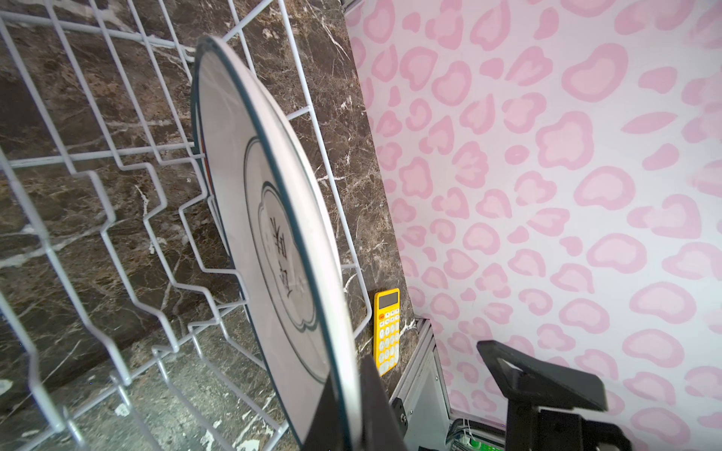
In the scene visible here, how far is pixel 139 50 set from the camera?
223mm

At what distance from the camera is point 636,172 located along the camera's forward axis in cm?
39.3

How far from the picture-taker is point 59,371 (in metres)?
0.170

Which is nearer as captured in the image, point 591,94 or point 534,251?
point 591,94

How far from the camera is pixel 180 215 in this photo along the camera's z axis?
0.719ft

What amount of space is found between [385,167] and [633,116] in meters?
0.415

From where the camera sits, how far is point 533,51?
0.412 meters

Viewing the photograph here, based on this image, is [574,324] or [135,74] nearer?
[135,74]

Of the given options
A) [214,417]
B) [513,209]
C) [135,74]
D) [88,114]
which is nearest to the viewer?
[88,114]

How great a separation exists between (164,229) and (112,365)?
4.04 inches

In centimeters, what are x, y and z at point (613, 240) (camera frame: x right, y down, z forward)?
(45.0, 2.5, 43.2)

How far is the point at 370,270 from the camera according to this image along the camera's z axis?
0.475 m

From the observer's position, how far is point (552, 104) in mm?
420

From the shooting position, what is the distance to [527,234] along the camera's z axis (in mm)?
499

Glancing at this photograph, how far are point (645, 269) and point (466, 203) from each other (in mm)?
295

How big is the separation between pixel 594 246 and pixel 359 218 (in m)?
0.420

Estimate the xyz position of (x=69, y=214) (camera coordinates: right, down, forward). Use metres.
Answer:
(-0.202, -0.007, 0.180)

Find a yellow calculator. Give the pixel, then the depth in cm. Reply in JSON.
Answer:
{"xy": [386, 331], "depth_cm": 47.3}

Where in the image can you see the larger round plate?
(273,233)
